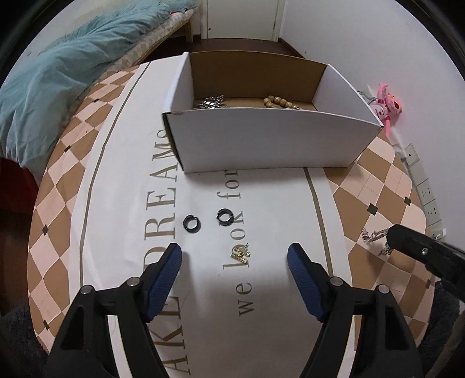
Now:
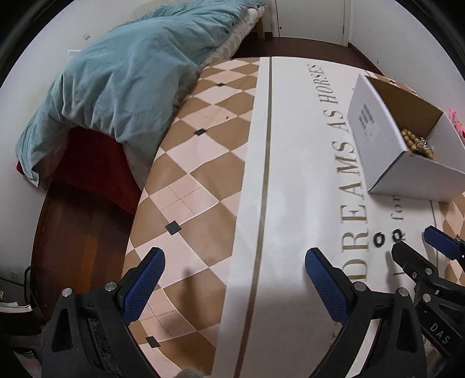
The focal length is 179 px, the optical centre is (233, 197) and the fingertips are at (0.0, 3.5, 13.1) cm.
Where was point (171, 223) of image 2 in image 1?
[44, 226]
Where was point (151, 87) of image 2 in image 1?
[38, 118]
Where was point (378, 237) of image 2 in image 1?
[191, 221]
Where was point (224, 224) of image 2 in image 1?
[66, 222]
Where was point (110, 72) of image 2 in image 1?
[13, 110]
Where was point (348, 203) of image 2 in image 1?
[156, 188]
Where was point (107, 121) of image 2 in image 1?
[14, 151]
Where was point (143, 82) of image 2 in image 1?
[33, 115]
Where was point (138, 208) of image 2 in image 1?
[32, 218]
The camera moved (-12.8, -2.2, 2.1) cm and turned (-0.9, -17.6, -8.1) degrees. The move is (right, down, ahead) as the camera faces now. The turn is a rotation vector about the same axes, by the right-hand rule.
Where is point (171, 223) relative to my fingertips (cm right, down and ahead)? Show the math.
In image 1: (44, 226)
Lens distortion: too large to triangulate
Depth by eye ≈ 16.6 cm
Right of the camera ≈ -6.0 cm
Down from the camera ≈ 2.5 cm
From the fingertips = (right, down, depth) - fingertips = (-6.0, 2.5, 16.6) - (0.0, 3.5, 13.1) = (-6.0, -1.0, 3.5) cm
Between the fingers? no
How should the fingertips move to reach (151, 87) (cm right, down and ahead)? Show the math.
In image 1: (38, 118)
Lens distortion: too large to triangulate
Depth by eye ≈ 18.3 cm
Right of the camera ≈ -10.7 cm
Down from the camera ≈ -14.4 cm
From the fingertips = (right, down, depth) - fingertips = (-10.7, -14.4, 18.3) - (0.0, 3.5, 13.1) = (-10.7, -17.9, 5.2) cm
Between the fingers? no
